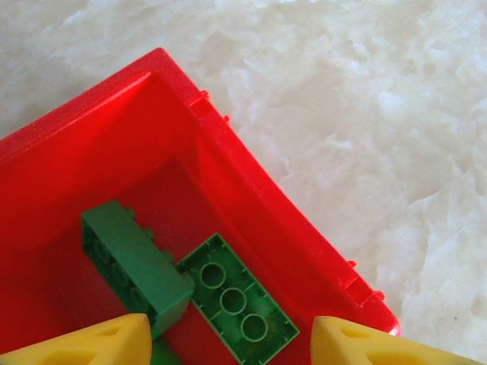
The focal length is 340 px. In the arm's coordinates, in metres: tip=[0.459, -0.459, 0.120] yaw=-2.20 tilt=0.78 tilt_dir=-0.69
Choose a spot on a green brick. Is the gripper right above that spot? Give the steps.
Green brick: pixel (244, 315)
Going straight down, the gripper lands at: (220, 328)
Error right in the image ≈ 0.012 m
Error up in the image ≈ 0.006 m
Image right, in the arm's axes = (cos(yaw), sin(yaw)) = (cos(-2.20), sin(-2.20)) = (-0.589, -0.808)
Image up, in the arm's axes = (-sin(yaw), cos(yaw)) = (0.808, -0.589)
Move = error right · image right + error up · image up = 0.012 · (-0.589, -0.808) + 0.006 · (0.808, -0.589) = (-0.002, -0.013) m
Target = tip + move = (0.459, -0.459) + (-0.002, -0.013) = (0.457, -0.472) m
Length of the move = √((-0.002)² + (-0.013)²) = 0.013 m
Lined up (within 0.02 m)? 0.013 < 0.02, so yes
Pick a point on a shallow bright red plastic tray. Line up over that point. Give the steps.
Shallow bright red plastic tray: pixel (144, 141)
Going straight down, the gripper lands at: (220, 328)
Error right in the image ≈ -0.041 m
Error up in the image ≈ 0.088 m
Image right, in the arm's axes = (cos(yaw), sin(yaw)) = (cos(-2.20), sin(-2.20)) = (-0.589, -0.808)
Image up, in the arm's axes = (-sin(yaw), cos(yaw)) = (0.808, -0.589)
Move = error right · image right + error up · image up = -0.041 · (-0.589, -0.808) + 0.088 · (0.808, -0.589) = (0.095, -0.019) m
Target = tip + move = (0.459, -0.459) + (0.095, -0.019) = (0.554, -0.478) m
Length of the move = √(0.095² + (-0.019)²) = 0.097 m
Lined up already (within 0.02 m)? 0.097 ≥ 0.02, so no
